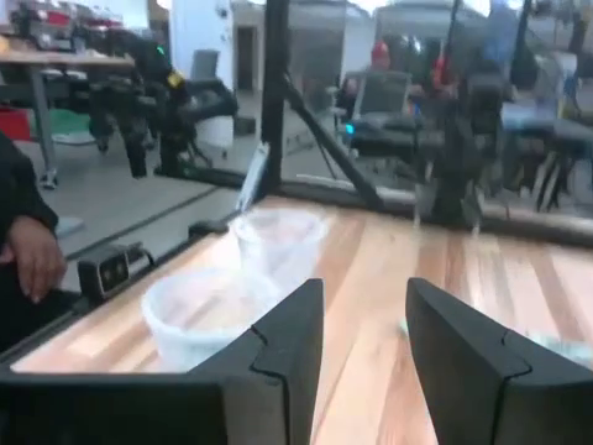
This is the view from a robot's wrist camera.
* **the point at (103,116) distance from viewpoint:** 71 cm
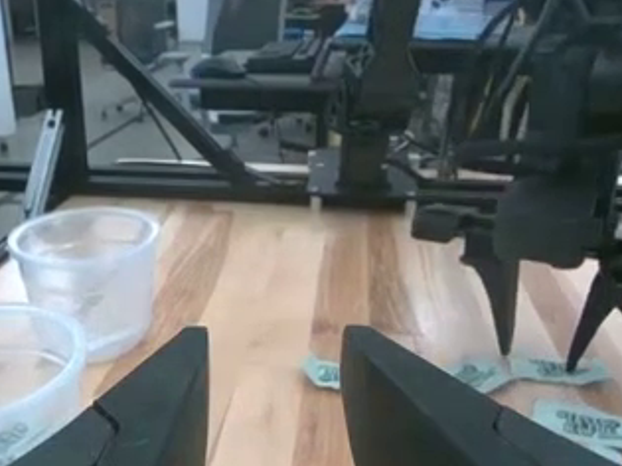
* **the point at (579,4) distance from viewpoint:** 38 cm
